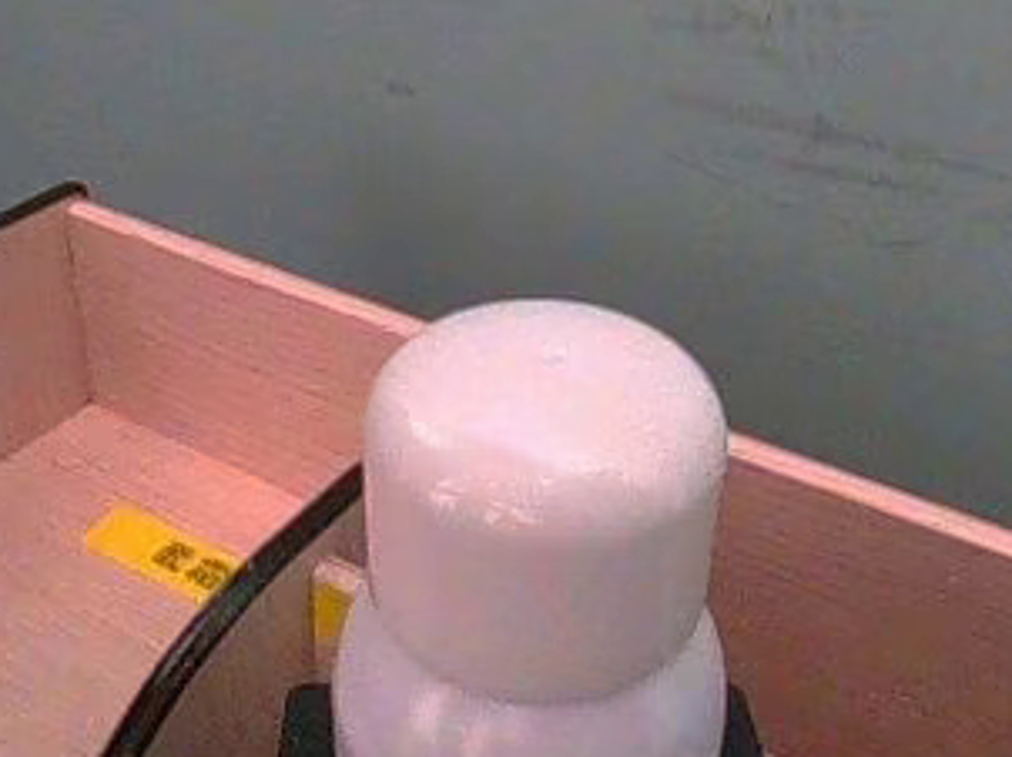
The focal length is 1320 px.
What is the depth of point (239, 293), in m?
0.272
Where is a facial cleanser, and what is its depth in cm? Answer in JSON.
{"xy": [531, 617], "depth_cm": 11.4}
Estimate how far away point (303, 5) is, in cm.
34.1
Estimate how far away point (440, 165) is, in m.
0.337
